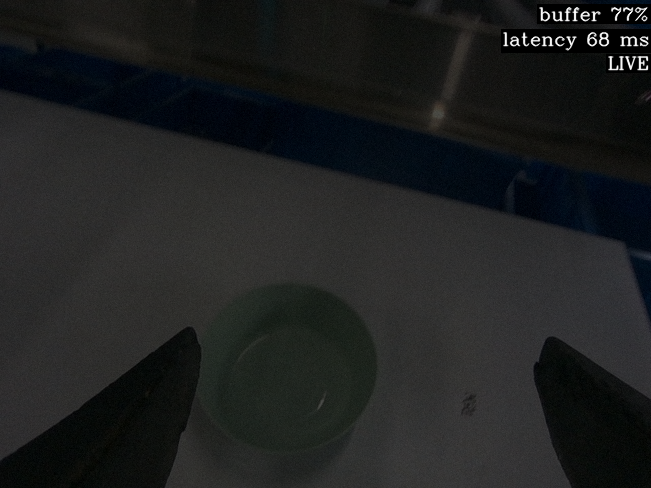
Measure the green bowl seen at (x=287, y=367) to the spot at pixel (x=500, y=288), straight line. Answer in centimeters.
22.5 cm.
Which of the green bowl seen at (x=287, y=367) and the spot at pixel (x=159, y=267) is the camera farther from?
The spot at pixel (x=159, y=267).
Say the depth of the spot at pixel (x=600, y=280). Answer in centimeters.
42.8 cm.
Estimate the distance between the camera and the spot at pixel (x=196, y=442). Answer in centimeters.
27.6 cm.
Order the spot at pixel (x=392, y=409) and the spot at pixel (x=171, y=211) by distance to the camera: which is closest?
The spot at pixel (x=392, y=409).
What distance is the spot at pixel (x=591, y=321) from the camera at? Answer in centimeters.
39.0 cm.
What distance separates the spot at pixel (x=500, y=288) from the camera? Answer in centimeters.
40.2 cm.
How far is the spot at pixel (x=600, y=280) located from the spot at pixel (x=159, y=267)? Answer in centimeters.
44.3 cm.
